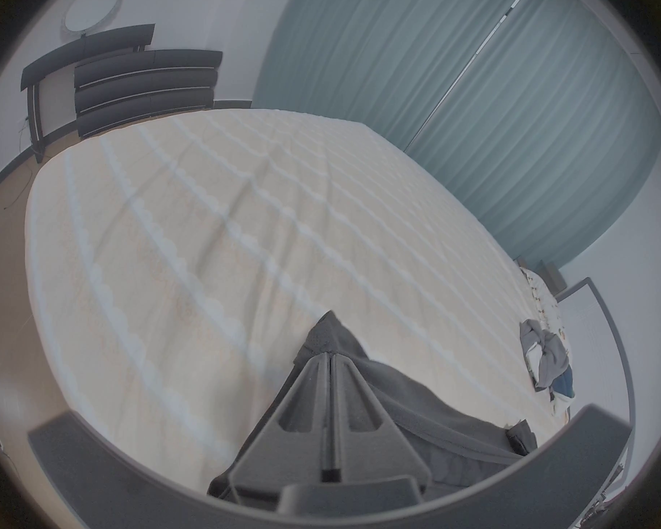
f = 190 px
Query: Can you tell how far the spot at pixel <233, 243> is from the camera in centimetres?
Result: About 19.1 cm.
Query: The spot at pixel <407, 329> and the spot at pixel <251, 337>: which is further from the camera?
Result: The spot at pixel <407, 329>.
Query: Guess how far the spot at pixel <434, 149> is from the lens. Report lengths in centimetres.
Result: About 112.9 cm.
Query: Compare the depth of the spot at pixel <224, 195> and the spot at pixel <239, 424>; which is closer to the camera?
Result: The spot at pixel <239, 424>.
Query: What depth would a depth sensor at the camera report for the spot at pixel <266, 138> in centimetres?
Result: About 36.1 cm.
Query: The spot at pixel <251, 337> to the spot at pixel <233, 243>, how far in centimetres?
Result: About 10.3 cm.
